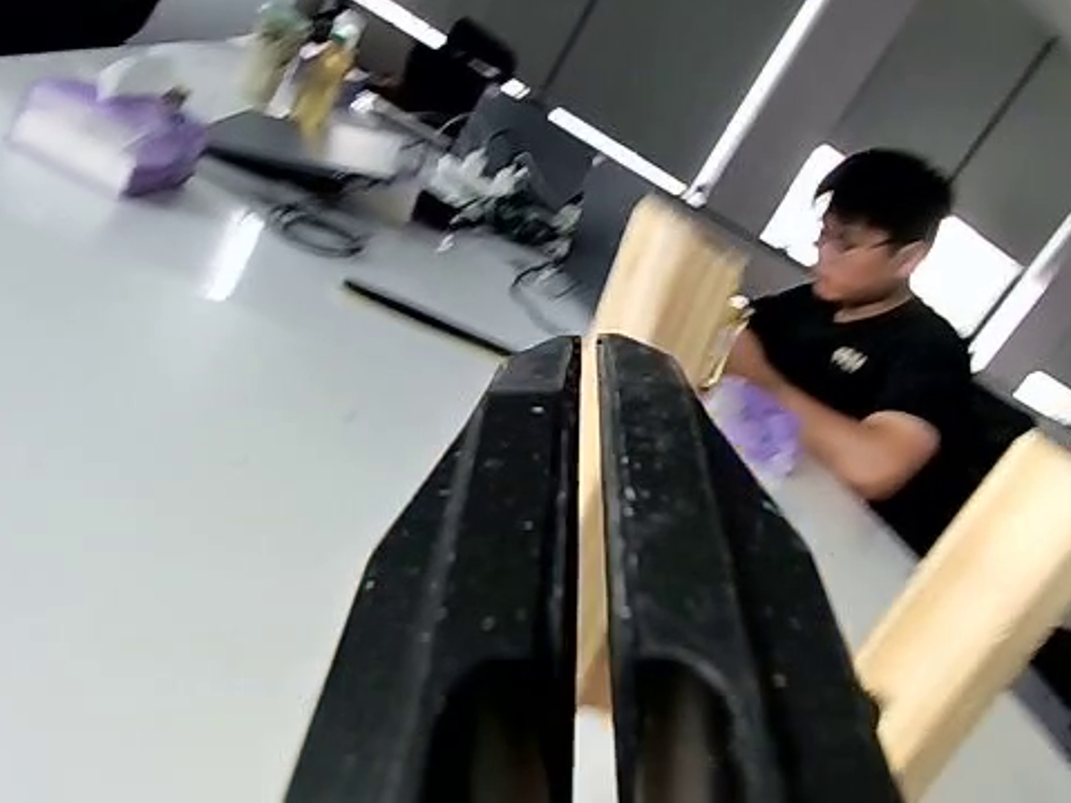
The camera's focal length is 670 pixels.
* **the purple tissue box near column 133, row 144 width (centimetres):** 8
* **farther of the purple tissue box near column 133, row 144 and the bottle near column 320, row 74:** bottle
